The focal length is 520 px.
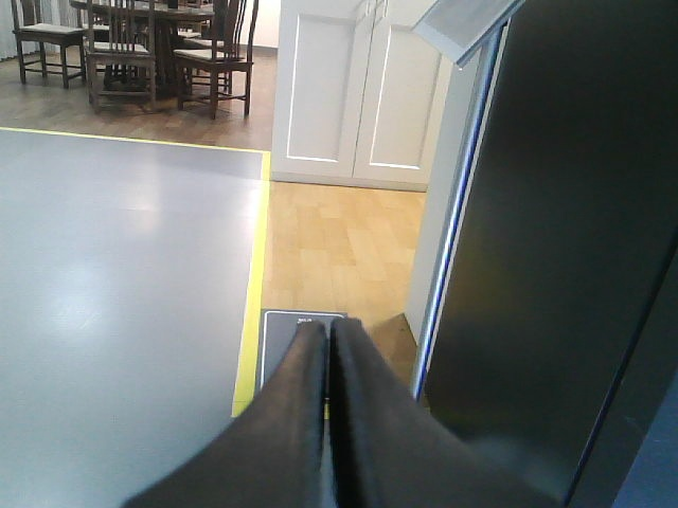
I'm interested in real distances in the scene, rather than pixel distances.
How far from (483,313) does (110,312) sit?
1.26m

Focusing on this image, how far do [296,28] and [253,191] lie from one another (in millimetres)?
917

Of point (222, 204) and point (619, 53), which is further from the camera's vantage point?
point (222, 204)

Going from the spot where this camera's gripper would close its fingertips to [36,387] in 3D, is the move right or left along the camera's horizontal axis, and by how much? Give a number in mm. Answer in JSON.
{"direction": "left", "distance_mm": 794}

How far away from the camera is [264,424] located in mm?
76

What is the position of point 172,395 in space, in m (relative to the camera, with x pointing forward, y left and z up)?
(1.448, 0.428, -0.453)

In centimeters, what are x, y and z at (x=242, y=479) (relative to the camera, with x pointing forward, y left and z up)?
(6.1, 1.0, -2.9)

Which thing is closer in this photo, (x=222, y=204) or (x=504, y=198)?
(x=504, y=198)

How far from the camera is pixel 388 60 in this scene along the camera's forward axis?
290.2cm

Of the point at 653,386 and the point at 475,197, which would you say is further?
the point at 475,197

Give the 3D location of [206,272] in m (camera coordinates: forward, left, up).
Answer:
(2.076, 0.481, -0.162)

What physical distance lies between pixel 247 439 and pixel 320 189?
301.0 cm

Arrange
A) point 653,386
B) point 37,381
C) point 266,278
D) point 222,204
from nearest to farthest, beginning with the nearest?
point 653,386, point 37,381, point 266,278, point 222,204

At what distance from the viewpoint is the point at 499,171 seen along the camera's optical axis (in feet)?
3.56

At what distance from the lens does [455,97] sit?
1.51 meters

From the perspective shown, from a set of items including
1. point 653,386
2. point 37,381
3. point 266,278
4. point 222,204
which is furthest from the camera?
point 222,204

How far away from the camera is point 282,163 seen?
3157 mm

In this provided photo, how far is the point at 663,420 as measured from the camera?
637 mm

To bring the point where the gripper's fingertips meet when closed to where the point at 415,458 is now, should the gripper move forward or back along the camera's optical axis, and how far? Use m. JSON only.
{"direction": "back", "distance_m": 0.054}

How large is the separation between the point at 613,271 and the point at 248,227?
6.389 feet

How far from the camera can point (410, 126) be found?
307.2cm

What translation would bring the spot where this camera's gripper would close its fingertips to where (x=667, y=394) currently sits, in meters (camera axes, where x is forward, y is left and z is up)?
(0.501, -0.405, -0.163)

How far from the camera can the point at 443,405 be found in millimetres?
1352

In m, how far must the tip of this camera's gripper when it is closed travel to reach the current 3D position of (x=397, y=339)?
1.71

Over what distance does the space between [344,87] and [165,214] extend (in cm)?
122.2

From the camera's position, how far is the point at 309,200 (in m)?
2.89

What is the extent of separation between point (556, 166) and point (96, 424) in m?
1.23
